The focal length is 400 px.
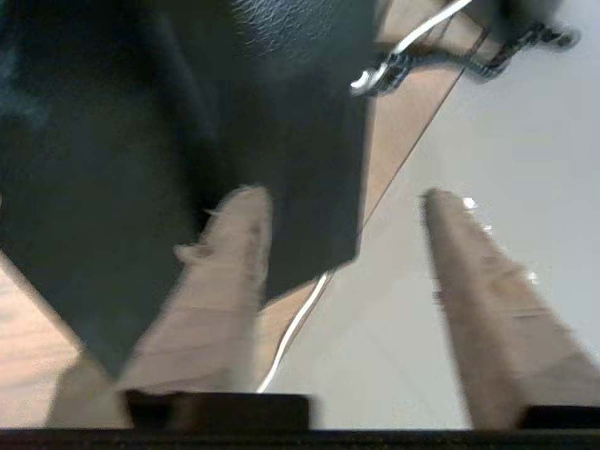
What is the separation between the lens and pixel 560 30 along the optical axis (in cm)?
36.2

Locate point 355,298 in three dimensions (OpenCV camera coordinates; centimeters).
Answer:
(7.2, 9.6, 52.1)

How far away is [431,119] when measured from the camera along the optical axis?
45.2 centimetres

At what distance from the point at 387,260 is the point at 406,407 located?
0.174 m

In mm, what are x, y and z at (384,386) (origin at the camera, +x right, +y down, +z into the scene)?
(104, 199, 488)

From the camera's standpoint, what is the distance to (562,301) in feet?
1.157

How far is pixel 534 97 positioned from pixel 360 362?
36.3cm

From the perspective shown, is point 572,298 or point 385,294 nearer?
point 572,298

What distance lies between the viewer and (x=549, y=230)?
36.3 cm

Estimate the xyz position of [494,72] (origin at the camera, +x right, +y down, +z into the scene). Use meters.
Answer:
(0.197, -0.155, 0.400)

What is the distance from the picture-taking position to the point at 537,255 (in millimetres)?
369

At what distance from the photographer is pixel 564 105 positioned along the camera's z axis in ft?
1.173

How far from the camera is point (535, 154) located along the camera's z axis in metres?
0.374

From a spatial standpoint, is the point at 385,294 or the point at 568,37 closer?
the point at 568,37

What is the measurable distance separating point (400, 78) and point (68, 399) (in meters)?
0.448

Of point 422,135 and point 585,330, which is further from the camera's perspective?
point 422,135

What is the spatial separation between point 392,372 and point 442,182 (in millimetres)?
233

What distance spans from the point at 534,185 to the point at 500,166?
38mm

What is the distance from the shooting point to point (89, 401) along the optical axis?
1.356ft

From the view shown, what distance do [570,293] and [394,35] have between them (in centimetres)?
27.6

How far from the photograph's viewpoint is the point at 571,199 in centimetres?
35.1
